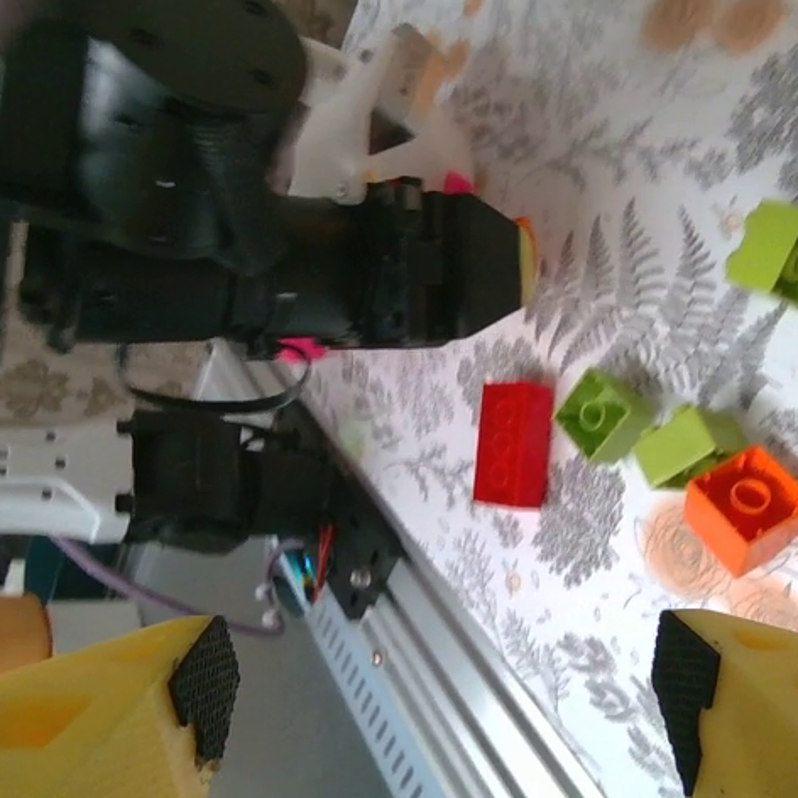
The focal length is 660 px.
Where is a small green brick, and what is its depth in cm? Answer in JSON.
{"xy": [697, 438], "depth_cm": 24.5}
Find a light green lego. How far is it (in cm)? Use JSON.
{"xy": [783, 256], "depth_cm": 23.0}
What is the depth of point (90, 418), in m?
0.703
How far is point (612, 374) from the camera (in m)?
0.317
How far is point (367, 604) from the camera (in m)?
0.433
